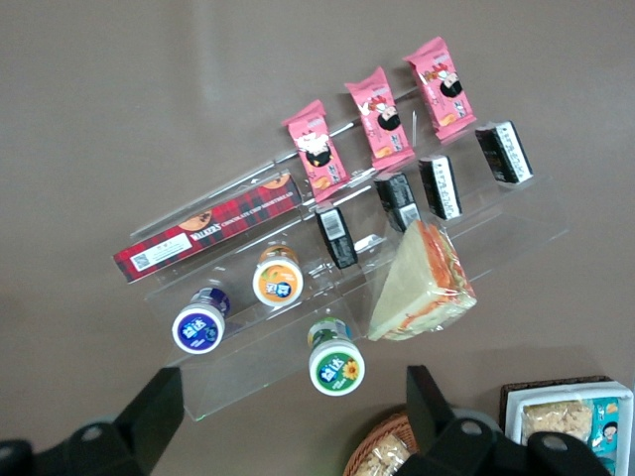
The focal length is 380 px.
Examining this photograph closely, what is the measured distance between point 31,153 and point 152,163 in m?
0.166

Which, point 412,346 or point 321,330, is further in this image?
point 412,346

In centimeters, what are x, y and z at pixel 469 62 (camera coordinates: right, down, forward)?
(21.9, -26.1, 56.3)

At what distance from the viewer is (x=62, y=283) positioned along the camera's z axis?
0.571 meters

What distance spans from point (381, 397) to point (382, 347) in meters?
0.091

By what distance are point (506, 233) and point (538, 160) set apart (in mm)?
124

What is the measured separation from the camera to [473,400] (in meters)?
0.664

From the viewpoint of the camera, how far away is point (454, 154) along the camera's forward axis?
1.917 ft

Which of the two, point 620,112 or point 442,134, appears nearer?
point 442,134

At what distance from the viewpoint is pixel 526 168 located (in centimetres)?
45.2

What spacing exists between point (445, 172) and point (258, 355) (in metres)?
0.366

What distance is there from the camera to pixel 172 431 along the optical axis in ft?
0.417

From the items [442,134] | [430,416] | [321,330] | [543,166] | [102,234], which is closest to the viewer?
[430,416]

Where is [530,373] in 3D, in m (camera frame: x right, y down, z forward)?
(0.365, 0.236, 0.664)

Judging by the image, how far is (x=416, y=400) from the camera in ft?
0.403

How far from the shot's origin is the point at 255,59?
539mm

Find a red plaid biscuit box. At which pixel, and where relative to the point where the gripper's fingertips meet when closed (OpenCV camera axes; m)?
(207, 235), offset (-0.129, -0.057, 0.310)

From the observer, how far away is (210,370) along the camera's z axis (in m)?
0.587
